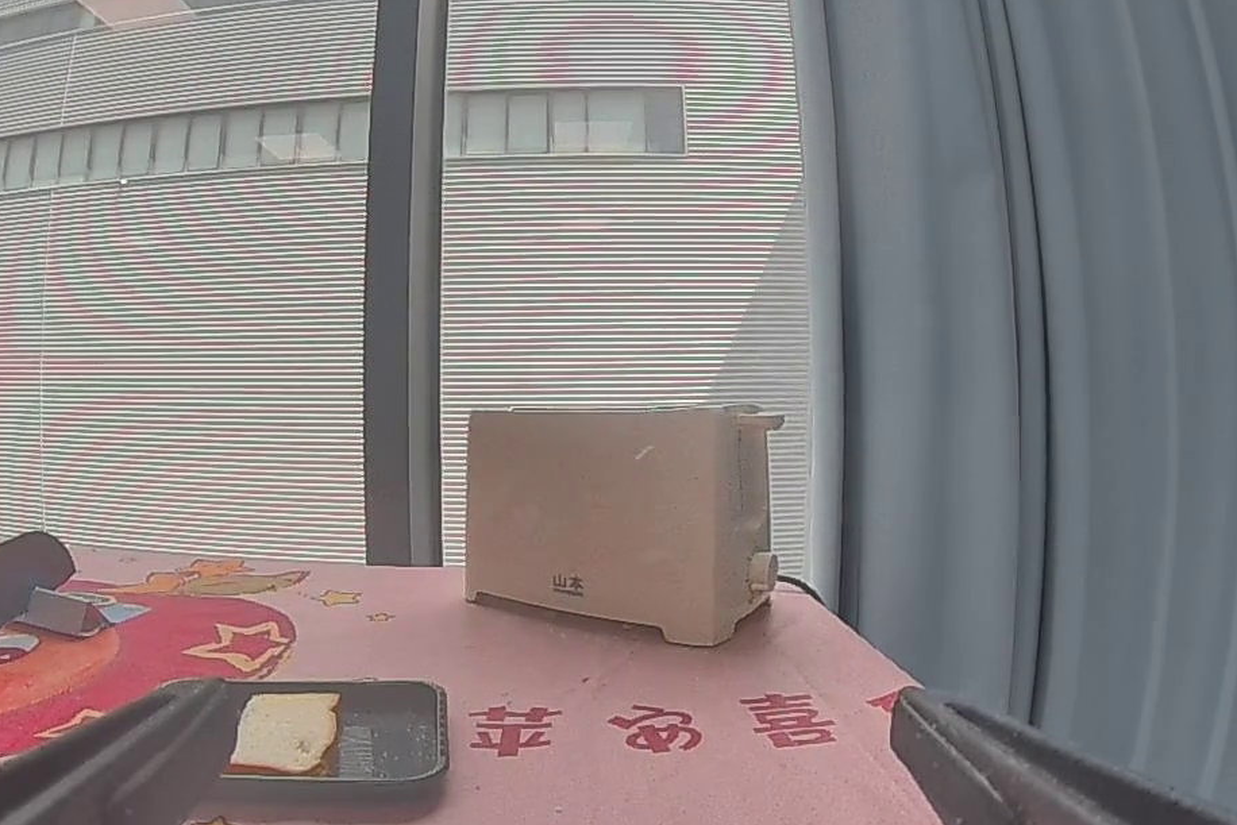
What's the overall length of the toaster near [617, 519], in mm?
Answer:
around 237 mm
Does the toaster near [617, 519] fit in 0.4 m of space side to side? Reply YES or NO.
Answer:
YES
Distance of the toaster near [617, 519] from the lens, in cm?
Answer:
Roughly 48.9 cm.
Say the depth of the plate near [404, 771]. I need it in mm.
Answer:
About 281 mm from the camera.
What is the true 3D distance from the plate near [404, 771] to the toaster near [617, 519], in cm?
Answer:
I'd say 24.3 cm.
